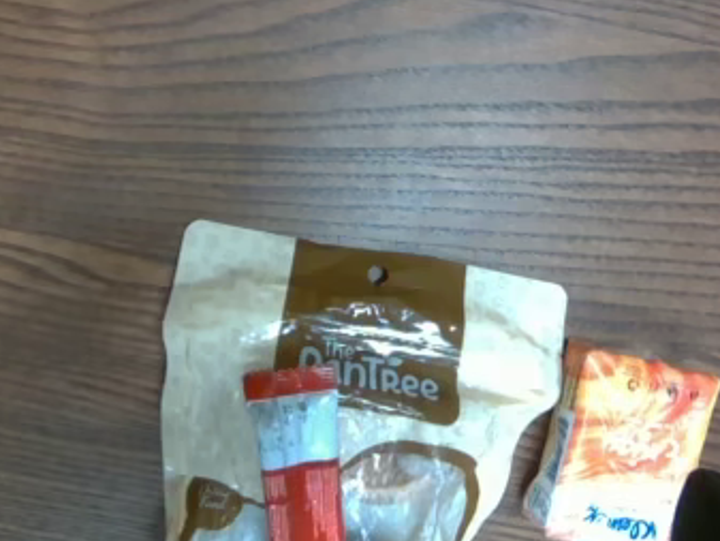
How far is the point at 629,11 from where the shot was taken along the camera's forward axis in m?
0.282

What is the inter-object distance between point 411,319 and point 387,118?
0.079m

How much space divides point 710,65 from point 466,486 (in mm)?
192

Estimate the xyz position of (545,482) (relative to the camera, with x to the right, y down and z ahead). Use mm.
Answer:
(71, 82, 275)

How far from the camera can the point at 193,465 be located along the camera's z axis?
0.876 ft

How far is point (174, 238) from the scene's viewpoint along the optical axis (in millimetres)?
269

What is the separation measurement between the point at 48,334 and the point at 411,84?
0.573 ft

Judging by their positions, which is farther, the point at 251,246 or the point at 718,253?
the point at 718,253

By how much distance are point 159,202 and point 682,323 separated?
21.7cm

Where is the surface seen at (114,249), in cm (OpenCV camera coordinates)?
(-9.7, -0.8, 26.7)

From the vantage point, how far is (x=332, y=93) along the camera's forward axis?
0.891ft

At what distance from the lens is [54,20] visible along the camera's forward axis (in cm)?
25.7

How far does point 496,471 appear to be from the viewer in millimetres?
278

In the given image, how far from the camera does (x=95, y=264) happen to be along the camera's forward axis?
266mm

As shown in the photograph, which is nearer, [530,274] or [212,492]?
[212,492]

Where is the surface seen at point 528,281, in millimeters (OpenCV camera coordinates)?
(67, 4, 286)

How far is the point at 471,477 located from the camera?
27.0cm

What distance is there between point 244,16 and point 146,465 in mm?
183

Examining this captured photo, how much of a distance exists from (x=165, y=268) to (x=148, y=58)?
0.269ft

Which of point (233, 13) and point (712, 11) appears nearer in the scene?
point (233, 13)

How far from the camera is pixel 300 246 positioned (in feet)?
0.895
